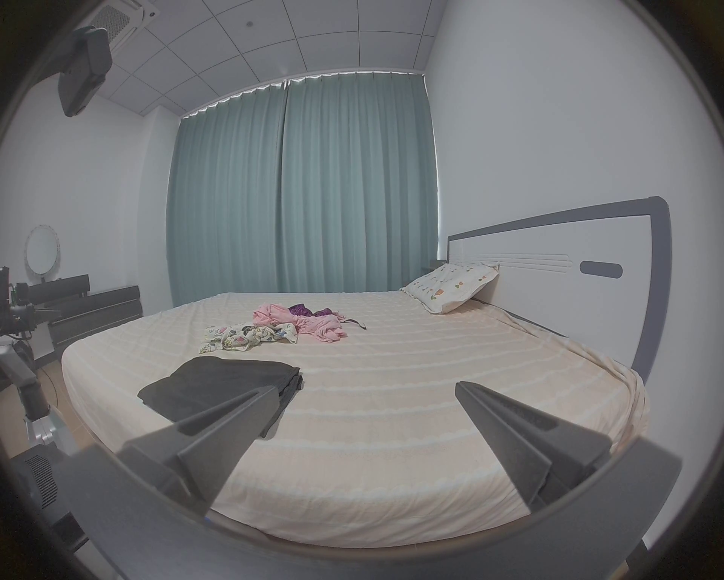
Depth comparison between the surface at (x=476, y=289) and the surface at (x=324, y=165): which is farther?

surface at (x=324, y=165)

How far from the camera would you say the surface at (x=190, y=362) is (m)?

0.41

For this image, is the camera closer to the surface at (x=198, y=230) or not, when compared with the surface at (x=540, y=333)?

Nope.

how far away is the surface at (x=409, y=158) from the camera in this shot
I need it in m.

1.71

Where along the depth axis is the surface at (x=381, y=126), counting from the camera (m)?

1.65

